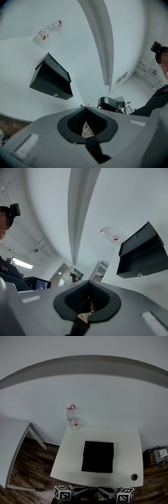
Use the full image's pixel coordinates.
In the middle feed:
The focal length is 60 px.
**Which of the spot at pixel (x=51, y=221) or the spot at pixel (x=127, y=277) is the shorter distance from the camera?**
spot at pixel (x=127, y=277)

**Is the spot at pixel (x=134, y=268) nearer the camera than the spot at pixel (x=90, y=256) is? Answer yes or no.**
Yes

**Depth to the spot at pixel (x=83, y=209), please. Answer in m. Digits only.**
0.575

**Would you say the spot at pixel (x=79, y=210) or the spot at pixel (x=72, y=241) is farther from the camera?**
spot at pixel (x=72, y=241)

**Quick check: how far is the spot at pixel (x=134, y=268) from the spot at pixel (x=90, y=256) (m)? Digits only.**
1.135

